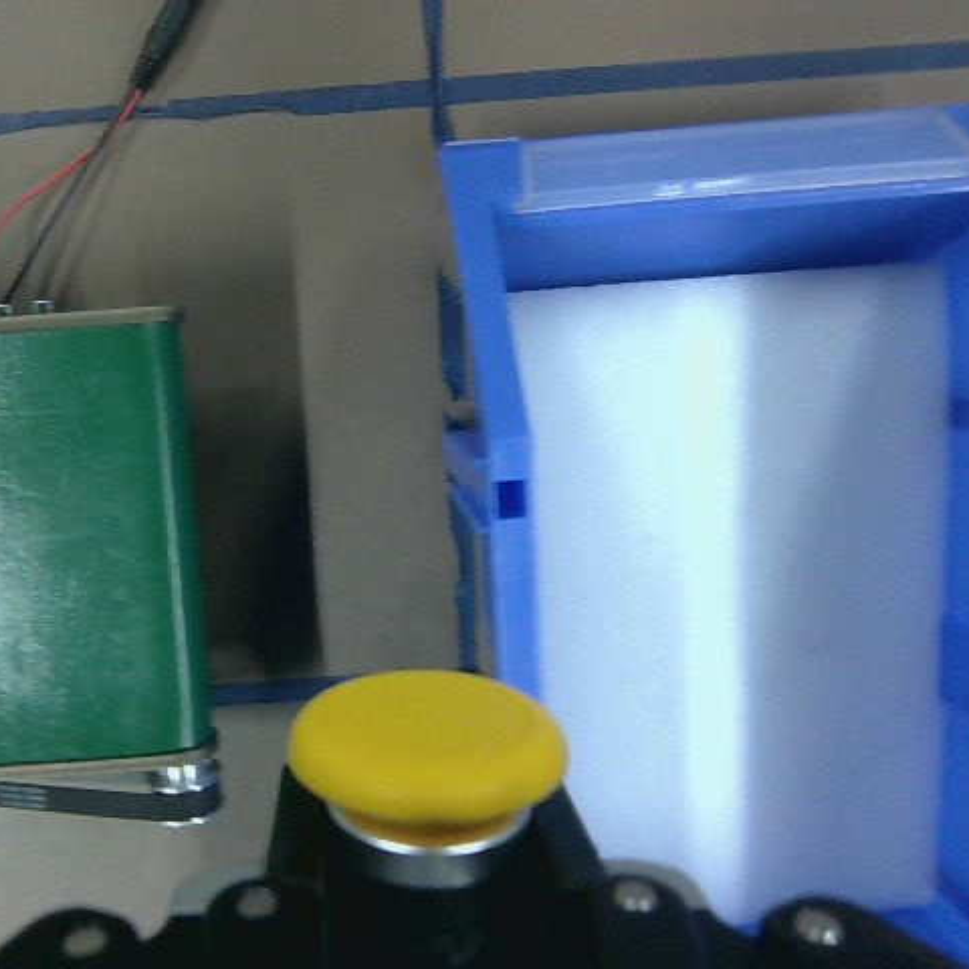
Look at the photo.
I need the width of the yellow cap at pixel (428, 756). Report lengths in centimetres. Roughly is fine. about 4 centimetres
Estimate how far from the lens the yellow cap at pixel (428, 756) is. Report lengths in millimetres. about 137 millimetres
